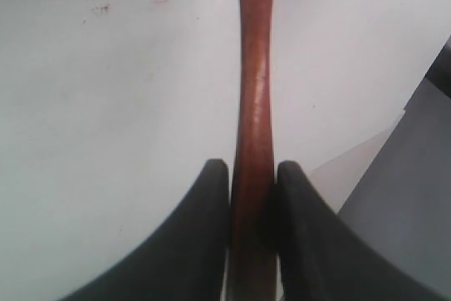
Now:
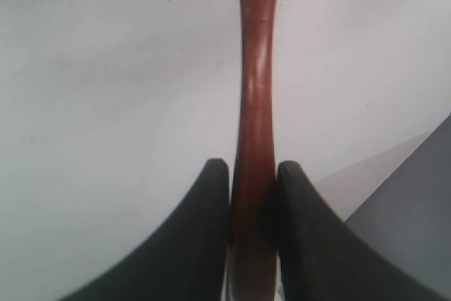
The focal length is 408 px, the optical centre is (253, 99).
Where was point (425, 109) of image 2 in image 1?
[368, 102]
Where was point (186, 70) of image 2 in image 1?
[115, 84]
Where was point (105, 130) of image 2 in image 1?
[44, 149]
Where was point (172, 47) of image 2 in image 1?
[96, 64]
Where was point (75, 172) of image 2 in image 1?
[21, 193]
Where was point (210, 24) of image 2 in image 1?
[130, 39]
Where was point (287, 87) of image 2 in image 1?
[222, 93]
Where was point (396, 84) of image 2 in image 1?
[332, 81]
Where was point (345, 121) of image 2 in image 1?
[289, 121]
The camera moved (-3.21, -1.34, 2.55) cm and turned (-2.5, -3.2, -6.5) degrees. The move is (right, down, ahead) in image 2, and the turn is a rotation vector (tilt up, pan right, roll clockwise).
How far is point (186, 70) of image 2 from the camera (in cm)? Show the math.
In image 1: (115, 84)
Lens distortion: small
With the camera's turn undone = (115, 84) rotated by (2.5, 3.2, 6.5) degrees = (143, 53)
Shift in x = 143 - 186 = -43 px
Pixels from centre = 143 - 253 = -110 px
Depth = (focal length * move right - pixels from centre * move ahead) / shift = (408 * (-3.21) - (-110) * 2.55) / (-43) = (-1309.68 - (-280.5)) / (-43) = -1029.18 / (-43) = 23.9 cm
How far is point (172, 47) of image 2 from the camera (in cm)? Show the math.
In image 1: (96, 64)
Lens distortion: small
With the camera's turn undone = (96, 64) rotated by (2.5, 3.2, 6.5) degrees = (127, 31)
Shift in x = 127 - 172 = -45 px
Pixels from centre = 127 - 253 = -126 px
Depth = (focal length * move right - pixels from centre * move ahead) / shift = (408 * (-3.21) - (-126) * 2.55) / (-45) = (-1309.68 - (-321.3)) / (-45) = -988.38 / (-45) = 22.0 cm
